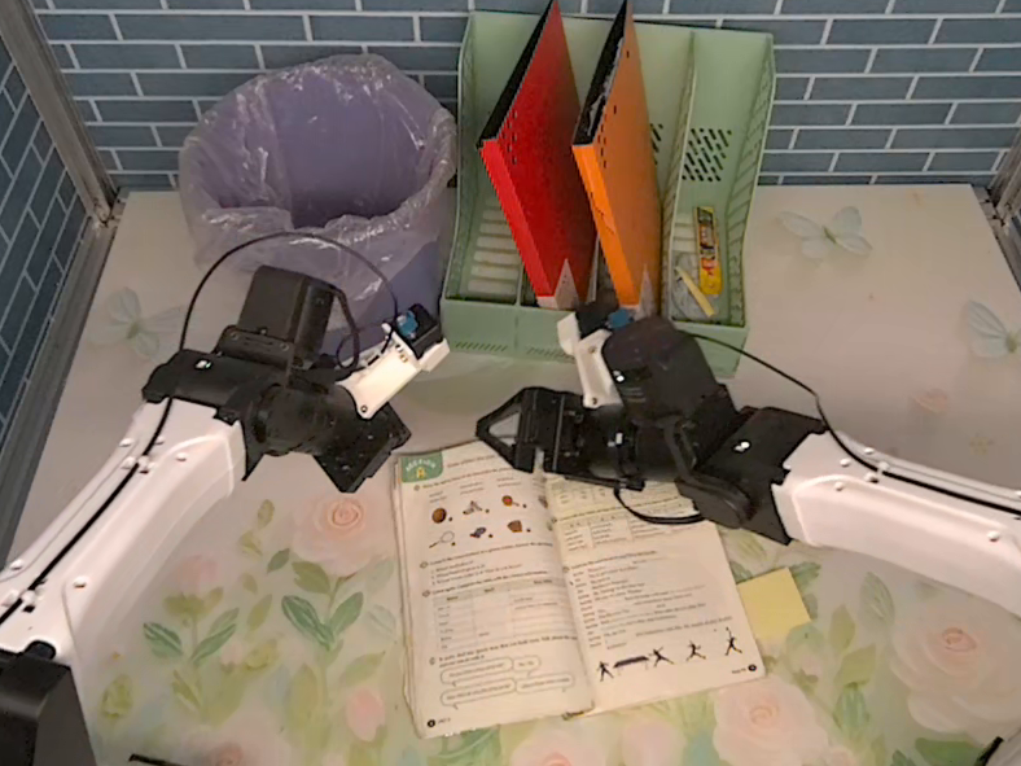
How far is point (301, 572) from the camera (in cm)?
91.1
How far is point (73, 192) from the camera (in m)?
1.219
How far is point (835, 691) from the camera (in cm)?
84.7
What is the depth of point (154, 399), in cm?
57.8
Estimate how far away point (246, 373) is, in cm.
60.6
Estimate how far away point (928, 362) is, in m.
1.080
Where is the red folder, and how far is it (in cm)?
(537, 153), 87.3 cm
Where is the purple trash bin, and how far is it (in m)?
(340, 165), 1.013 m
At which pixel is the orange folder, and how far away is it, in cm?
(614, 152), 89.0 cm
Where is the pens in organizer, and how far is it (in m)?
(706, 220), 1.190 m
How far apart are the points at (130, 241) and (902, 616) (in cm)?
96.5
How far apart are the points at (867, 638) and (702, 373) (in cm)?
39.0
